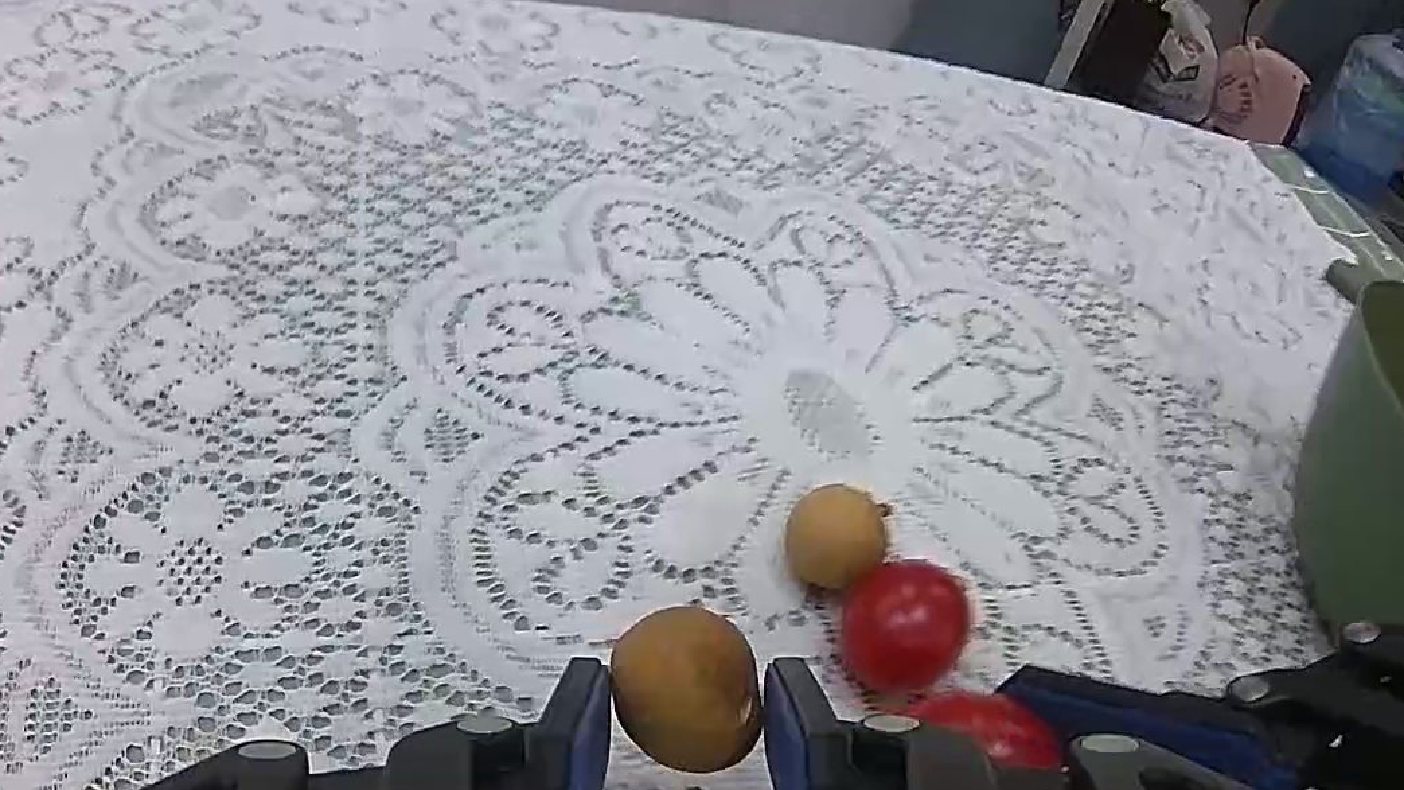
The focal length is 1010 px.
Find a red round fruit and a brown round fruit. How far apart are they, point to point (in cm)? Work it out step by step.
Red round fruit: pixel (905, 618), depth ≈ 22.0 cm
Brown round fruit: pixel (681, 666), depth ≈ 15.0 cm
Difference across the image ≈ 4.9 cm
Depth difference = 22.0 - 15.0 = 7.0 cm
Straight-line distance = sqrt(difference across the image^2 + depth difference^2) = sqrt(4.9^2 + 7.0^2) = 8.5 cm
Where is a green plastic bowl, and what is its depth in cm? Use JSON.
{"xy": [1391, 552], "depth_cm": 23.7}
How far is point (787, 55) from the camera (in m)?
0.49
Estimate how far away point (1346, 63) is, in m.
1.96
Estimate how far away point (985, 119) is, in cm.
50.0
